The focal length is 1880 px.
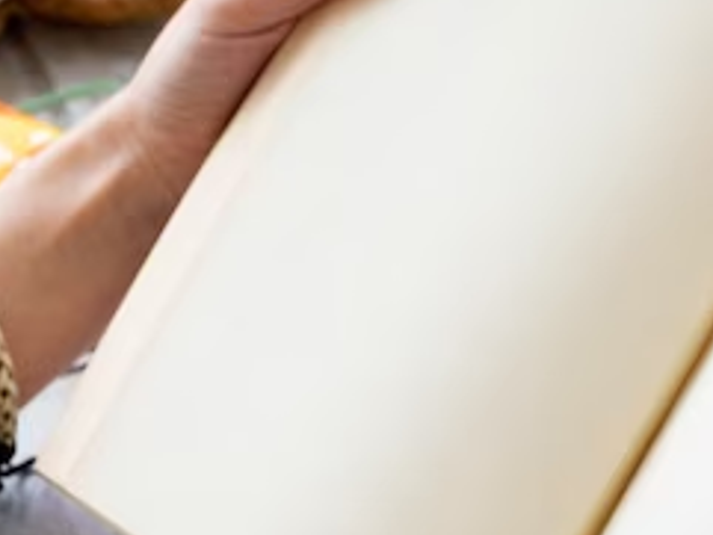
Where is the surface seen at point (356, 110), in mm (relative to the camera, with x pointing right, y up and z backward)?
(0, 52, -635)

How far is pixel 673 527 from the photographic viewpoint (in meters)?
0.57

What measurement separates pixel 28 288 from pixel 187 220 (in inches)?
4.2

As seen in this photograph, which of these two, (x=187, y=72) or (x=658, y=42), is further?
(x=187, y=72)

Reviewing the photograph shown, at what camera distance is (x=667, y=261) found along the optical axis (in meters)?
0.60

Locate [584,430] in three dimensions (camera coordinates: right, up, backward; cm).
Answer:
(7, -5, -59)

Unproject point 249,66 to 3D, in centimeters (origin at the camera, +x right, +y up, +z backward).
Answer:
(-4, 8, -72)

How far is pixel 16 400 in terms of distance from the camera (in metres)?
0.72

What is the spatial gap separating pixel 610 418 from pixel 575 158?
0.28 feet

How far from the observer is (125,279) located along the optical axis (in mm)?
756

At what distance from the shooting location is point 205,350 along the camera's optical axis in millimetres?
626

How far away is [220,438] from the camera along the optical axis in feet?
2.02

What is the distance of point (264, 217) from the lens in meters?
0.63

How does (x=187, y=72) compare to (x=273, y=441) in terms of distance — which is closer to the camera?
(x=273, y=441)

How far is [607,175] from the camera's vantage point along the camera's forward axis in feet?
1.98

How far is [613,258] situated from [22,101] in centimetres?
37

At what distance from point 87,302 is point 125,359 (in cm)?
11

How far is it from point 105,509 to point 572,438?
0.52 feet

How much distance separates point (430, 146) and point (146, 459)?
14cm

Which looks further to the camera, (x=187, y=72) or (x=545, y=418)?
(x=187, y=72)

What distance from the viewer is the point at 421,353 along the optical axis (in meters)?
0.60
